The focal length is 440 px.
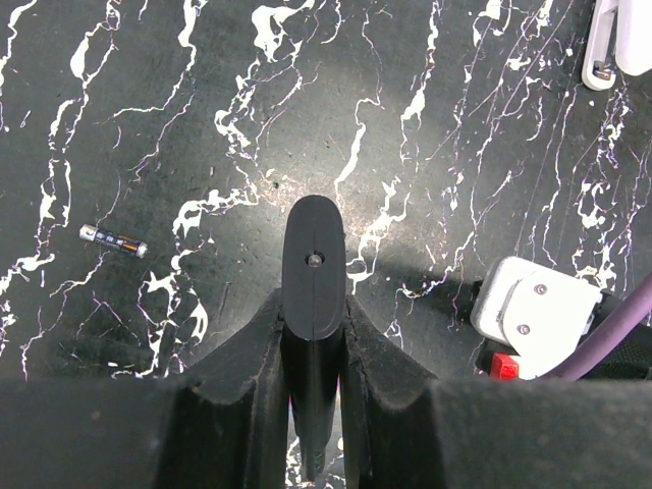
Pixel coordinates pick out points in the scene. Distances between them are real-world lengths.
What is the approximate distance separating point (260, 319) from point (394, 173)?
25.2 centimetres

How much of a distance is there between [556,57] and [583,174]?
0.104 metres

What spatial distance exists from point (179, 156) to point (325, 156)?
0.346 feet

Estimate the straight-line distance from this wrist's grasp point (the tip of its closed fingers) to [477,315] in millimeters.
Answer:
104

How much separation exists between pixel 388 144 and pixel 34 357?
0.967 feet

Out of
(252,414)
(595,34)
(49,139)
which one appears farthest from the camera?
(595,34)

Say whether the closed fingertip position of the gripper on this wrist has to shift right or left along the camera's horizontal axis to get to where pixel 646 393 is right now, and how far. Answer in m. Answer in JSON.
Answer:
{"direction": "right", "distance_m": 0.028}

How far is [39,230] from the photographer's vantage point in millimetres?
289

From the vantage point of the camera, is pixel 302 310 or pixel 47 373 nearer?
pixel 302 310

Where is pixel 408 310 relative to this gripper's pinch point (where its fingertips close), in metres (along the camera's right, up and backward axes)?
(0.069, -0.033, -0.204)

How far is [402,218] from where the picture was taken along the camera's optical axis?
35.0 cm

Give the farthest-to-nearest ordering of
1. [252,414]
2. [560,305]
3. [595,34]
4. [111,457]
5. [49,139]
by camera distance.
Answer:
1. [595,34]
2. [49,139]
3. [560,305]
4. [252,414]
5. [111,457]

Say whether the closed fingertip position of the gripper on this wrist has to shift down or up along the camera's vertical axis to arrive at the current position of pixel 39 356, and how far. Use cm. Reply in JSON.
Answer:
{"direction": "down", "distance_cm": 5.6}

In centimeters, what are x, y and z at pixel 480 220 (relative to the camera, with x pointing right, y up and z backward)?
(12.8, 2.0, -36.6)

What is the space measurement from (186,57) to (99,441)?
0.323m

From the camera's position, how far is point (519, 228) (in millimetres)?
375

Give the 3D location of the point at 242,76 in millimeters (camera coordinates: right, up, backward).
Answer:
(-60, 121, -317)

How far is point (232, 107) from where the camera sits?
31.6 centimetres

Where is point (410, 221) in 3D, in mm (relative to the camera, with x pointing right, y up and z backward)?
(67, 18, -351)

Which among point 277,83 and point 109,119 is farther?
point 277,83

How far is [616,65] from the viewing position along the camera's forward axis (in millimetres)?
384

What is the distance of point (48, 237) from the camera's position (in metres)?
0.291

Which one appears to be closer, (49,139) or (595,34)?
(49,139)

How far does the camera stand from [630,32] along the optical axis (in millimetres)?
342

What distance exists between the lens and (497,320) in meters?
0.209

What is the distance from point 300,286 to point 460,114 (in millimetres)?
307

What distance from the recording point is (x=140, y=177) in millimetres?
303
